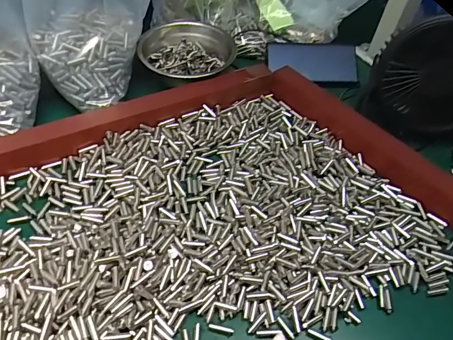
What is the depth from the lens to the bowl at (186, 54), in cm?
53.6
